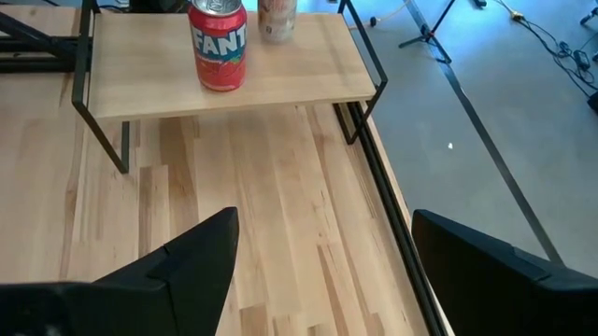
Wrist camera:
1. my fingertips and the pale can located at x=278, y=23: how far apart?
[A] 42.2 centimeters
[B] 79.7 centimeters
[A]
